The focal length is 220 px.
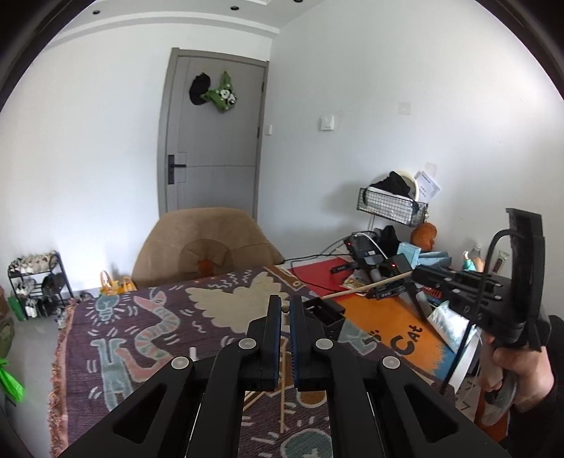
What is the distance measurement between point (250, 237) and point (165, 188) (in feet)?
3.730

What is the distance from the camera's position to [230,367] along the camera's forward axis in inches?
2.56

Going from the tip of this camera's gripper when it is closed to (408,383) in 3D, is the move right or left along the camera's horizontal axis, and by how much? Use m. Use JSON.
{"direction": "right", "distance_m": 0.041}

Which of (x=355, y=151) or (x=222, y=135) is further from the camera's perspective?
(x=222, y=135)

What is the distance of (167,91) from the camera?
1172 millimetres

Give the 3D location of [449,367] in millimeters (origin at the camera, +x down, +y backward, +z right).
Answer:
(289, -335, 388)

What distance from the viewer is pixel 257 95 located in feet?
5.172

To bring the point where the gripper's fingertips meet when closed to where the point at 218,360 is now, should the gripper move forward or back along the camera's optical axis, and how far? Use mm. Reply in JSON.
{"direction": "back", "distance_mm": 62}

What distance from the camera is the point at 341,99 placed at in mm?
971

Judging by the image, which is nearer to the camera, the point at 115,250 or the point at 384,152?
the point at 384,152

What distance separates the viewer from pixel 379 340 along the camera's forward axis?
0.447 m

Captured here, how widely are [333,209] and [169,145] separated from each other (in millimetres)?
1306

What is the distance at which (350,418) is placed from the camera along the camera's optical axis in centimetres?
4.3

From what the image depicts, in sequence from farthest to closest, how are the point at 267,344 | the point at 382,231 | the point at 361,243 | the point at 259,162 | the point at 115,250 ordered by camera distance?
the point at 259,162 > the point at 115,250 > the point at 382,231 > the point at 361,243 > the point at 267,344

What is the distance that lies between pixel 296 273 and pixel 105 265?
5.548ft

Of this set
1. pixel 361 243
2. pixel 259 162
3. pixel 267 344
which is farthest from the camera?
pixel 259 162

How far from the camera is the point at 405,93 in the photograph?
2.174ft

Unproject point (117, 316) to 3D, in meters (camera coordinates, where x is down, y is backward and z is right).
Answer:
(0.182, -0.411, -0.423)

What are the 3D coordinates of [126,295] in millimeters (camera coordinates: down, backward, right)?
(145, -493, -455)

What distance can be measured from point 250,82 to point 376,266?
5.931ft

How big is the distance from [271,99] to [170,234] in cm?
147.1

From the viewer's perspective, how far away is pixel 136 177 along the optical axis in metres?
1.324

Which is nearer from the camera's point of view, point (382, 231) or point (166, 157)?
point (382, 231)

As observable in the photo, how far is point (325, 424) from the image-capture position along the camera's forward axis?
0.256 m

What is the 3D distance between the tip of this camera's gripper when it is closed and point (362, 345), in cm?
39.1

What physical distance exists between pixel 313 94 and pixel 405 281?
1239mm

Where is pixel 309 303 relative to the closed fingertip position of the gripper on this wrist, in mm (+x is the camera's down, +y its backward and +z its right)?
(71, -255, 47)
